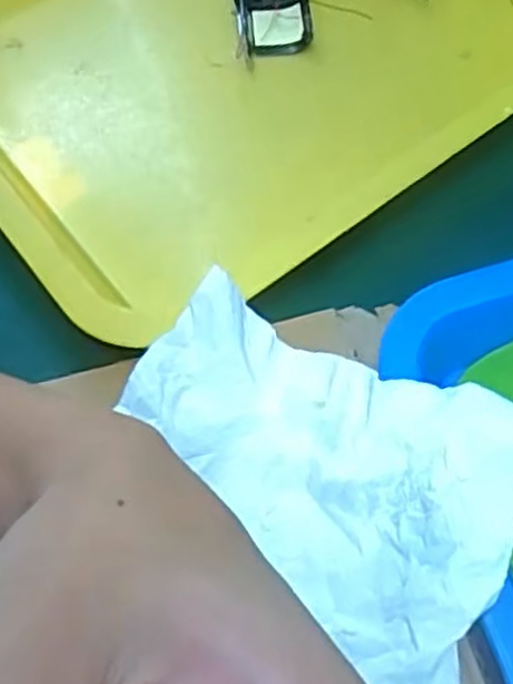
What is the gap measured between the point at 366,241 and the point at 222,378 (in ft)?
0.297

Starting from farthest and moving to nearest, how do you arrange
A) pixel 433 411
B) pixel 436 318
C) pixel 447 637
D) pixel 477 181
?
pixel 477 181, pixel 436 318, pixel 433 411, pixel 447 637

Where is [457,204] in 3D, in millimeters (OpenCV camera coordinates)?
(90, -61, 352)

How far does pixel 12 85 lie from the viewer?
38.5 centimetres

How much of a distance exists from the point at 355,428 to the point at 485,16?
0.239m

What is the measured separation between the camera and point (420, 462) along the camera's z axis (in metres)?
0.251

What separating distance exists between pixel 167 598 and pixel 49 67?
0.317 m

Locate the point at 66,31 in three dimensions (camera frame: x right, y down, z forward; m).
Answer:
(-0.097, -0.158, 0.403)

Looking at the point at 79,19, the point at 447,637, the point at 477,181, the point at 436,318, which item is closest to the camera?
the point at 447,637

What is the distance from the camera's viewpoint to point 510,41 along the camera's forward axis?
37.9 centimetres

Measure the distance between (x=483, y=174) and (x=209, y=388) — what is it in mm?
172

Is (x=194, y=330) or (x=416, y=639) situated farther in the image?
(x=194, y=330)

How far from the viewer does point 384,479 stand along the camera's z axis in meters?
0.256

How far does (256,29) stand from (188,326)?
18.9 cm

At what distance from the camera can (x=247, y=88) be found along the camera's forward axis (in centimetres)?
37.7

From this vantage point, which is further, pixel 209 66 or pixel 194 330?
pixel 209 66

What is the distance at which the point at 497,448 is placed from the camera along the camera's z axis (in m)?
0.245

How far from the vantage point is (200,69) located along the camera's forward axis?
37.6 centimetres

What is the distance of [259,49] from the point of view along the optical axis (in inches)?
15.11

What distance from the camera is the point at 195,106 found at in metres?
0.366

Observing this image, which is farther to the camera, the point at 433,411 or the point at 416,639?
the point at 433,411

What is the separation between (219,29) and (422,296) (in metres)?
0.184

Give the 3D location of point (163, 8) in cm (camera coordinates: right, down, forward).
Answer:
(-4.8, -17.1, 40.1)
